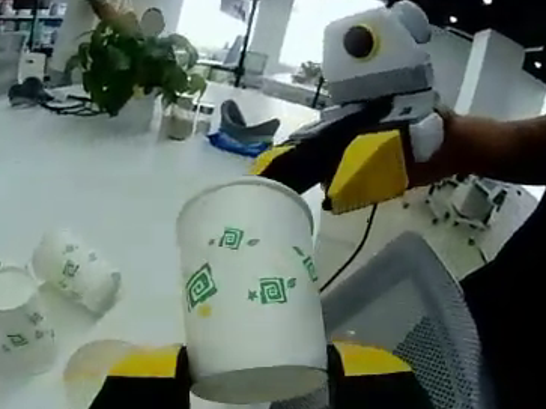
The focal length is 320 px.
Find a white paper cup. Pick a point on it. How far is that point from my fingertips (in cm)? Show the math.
Where the fingertips would meet: at (248, 319), depth ≈ 12.4 cm
White paper cup: at (248, 289), depth ≈ 10.2 cm
Ahead = object depth − fingertip depth = 10.2 − 12.4 = -2.2 cm
Right of the fingertips ≈ 0.1 cm
Down from the fingertips ≈ -2.0 cm
Straight-line distance = √(ahead² + right² + down²) = √((-2.2)² + 0.1² + (-2.0)²) = 3.0 cm
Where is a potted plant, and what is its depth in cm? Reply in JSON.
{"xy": [128, 71], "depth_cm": 69.6}
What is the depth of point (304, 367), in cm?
9.0
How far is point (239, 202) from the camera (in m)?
0.13
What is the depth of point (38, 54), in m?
2.44
